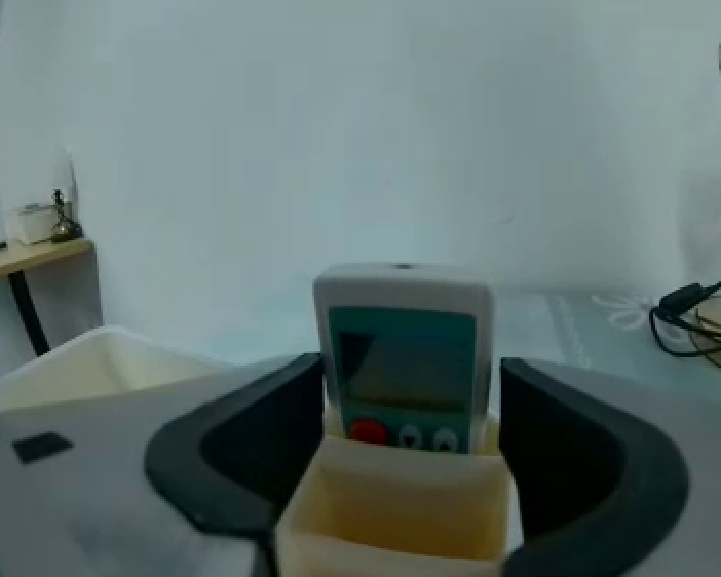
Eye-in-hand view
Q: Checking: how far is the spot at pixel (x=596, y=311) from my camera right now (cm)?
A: I'd say 33.6 cm.
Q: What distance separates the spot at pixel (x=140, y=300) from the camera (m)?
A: The spot at pixel (x=140, y=300) sits about 0.951 m away.
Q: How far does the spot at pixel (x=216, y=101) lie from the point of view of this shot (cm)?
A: The depth is 53.4 cm.
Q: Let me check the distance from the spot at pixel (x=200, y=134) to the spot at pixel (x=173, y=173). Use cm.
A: About 14.3 cm.
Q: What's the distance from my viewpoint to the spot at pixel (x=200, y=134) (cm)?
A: I'd estimate 58.5 cm.
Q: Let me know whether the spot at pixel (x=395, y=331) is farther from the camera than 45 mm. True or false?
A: True
